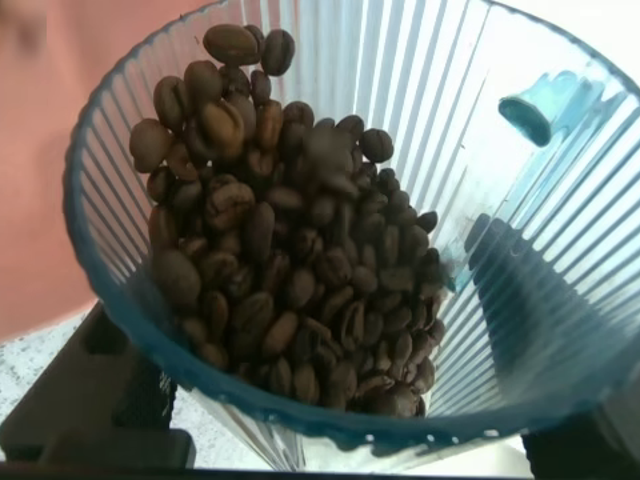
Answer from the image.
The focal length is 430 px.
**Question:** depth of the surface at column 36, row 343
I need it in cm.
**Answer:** 19.4

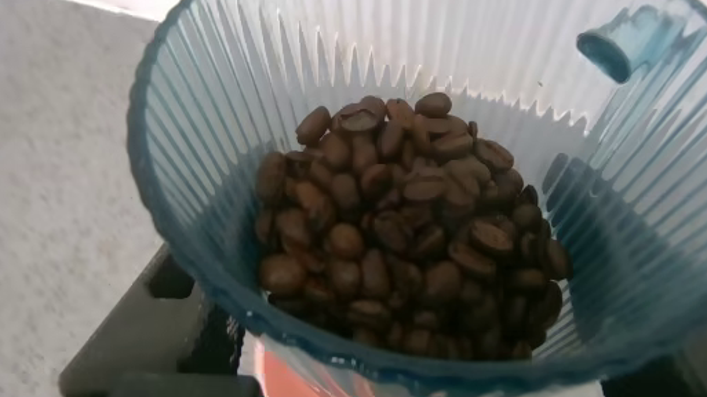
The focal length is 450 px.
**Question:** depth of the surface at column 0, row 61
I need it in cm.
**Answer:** 42.7

